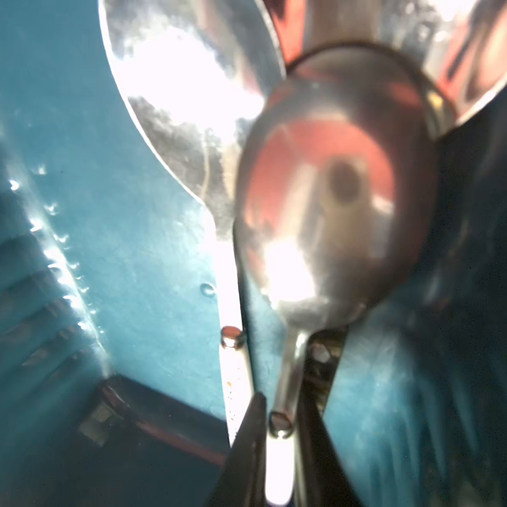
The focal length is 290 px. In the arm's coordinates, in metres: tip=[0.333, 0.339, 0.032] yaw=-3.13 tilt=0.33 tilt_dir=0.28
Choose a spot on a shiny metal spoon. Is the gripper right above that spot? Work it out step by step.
Shiny metal spoon: at (193, 53)
Spot straight below the gripper: (282, 410)
Gap right in the picture: about -0.018 m
Gap up in the picture: about 0.093 m
Picture right, in the arm's axes = (cos(yaw), sin(yaw)) = (cos(-3.13), sin(-3.13)) = (-1.000, -0.012)
Picture up, in the arm's axes = (-sin(yaw), cos(yaw)) = (0.012, -1.000)
Move = gap right * picture right + gap up * picture up = -0.018 * (-1.000, -0.012) + 0.093 * (0.012, -1.000) = (0.019, -0.093) m
Target = tip + move = (0.333, 0.339) + (0.019, -0.093) = (0.352, 0.246) m
Distance to move = sqrt(0.019^2 + (-0.093)^2) = 0.095 m
Lined up (within 0.02 m)? 0.095 >= 0.02, so no
